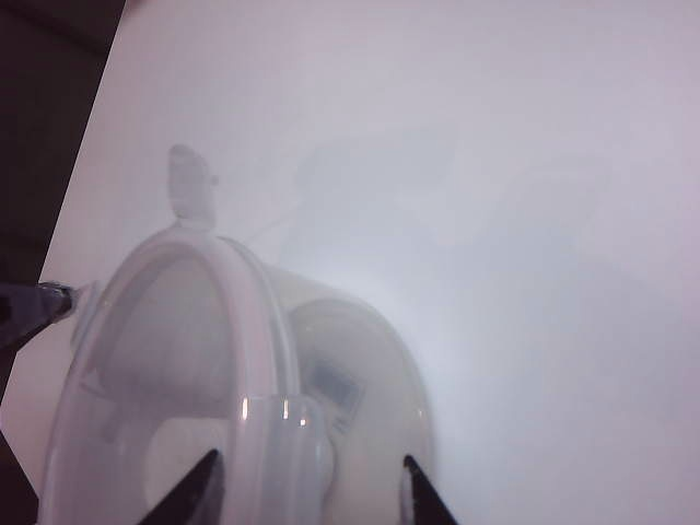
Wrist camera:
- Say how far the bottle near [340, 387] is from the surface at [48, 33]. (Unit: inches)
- Straight line: 109.8 inches.
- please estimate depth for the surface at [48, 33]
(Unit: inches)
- It's roughly 91.5 inches from the lens.
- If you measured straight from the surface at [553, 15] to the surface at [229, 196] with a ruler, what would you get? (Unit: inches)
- Around 9.1 inches.
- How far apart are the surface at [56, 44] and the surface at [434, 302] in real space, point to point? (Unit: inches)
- Just about 110.1 inches.
